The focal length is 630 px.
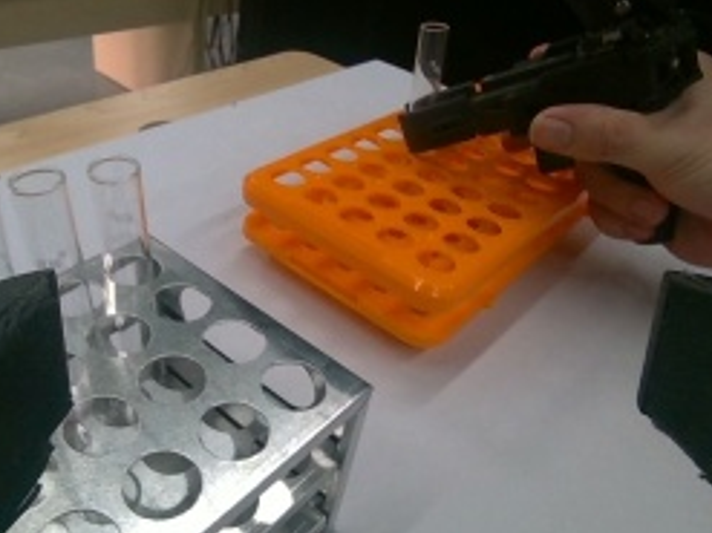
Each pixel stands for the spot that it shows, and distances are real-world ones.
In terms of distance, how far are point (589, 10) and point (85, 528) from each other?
11.93 inches

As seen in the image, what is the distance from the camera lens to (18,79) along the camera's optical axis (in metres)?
2.042

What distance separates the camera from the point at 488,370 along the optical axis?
0.303m

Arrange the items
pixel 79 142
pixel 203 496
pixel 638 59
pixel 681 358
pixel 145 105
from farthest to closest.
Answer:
pixel 145 105 > pixel 79 142 > pixel 638 59 > pixel 203 496 > pixel 681 358

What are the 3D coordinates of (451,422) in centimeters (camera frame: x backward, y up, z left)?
(-27.2, -6.7, -4.0)

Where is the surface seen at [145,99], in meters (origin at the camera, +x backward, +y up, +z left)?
(-0.527, 0.144, 0.182)

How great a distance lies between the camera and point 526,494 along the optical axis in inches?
9.80

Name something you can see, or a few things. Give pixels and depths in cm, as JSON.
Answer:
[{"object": "metal rack", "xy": [255, 416], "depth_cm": 16.4}]

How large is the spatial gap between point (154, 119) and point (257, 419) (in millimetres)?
393

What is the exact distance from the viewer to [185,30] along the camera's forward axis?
5.811 feet

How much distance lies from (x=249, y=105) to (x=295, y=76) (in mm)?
133

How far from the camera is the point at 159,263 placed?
0.207 meters

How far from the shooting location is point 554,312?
1.144 feet

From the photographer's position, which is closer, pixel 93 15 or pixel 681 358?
pixel 681 358

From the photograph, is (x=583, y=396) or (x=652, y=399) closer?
(x=652, y=399)

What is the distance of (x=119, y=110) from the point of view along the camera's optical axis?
0.499 m

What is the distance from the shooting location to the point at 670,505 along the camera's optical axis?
0.844ft

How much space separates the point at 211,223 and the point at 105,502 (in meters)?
0.240
